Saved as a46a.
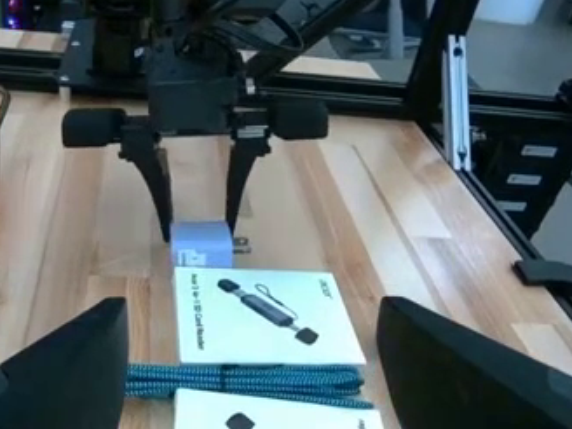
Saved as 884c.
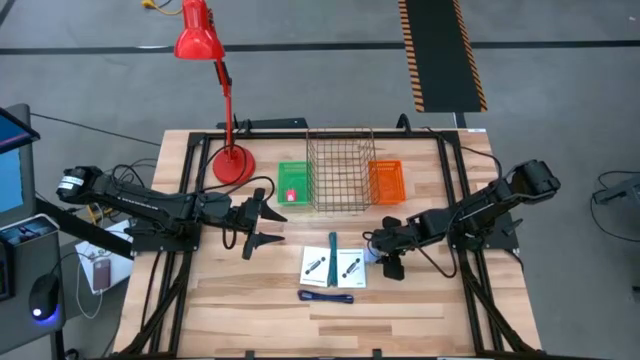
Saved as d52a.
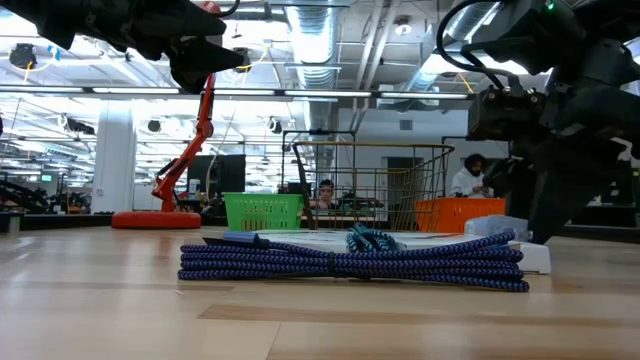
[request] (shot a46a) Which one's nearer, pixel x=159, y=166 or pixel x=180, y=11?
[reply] pixel x=180, y=11
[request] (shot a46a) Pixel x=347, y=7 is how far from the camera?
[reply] 0.615m
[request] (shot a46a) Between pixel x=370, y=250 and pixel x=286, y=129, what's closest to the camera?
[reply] pixel x=286, y=129
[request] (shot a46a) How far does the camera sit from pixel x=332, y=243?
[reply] 0.478m
